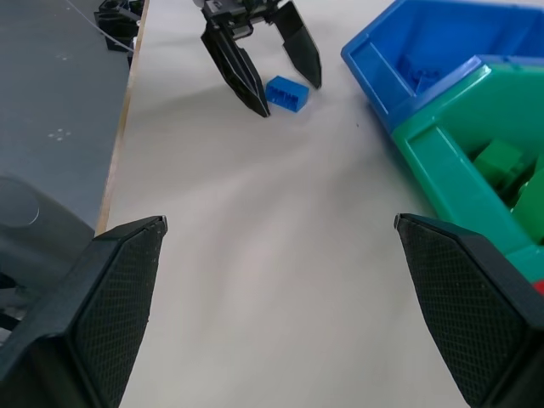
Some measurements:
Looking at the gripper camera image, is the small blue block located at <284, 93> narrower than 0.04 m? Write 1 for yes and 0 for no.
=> 1
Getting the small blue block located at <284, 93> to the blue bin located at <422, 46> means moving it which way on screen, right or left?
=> Right
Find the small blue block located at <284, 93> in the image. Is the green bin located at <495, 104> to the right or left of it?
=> Right
